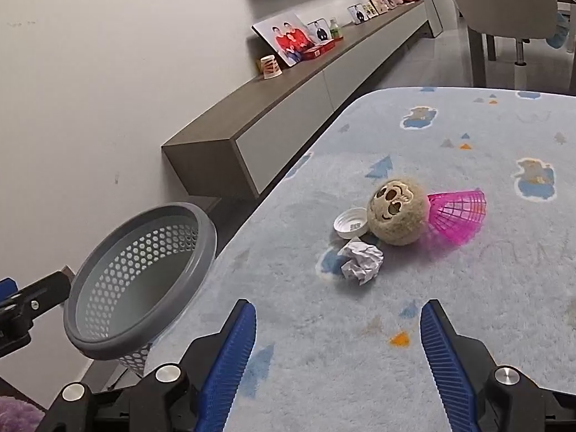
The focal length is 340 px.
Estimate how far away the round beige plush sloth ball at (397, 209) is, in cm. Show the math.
Real size ≈ 6.6 cm
Opposite edges: (389, 244), (405, 179)
Size in the image = sqrt((405 - 389)^2 + (244 - 179)^2) = 67 px
Distance from the camera = focal length * real size / size in the image = 340 * 6.6 / 67 = 33.5 cm
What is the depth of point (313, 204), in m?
0.421
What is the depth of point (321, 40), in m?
1.439
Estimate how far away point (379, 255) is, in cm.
31.0
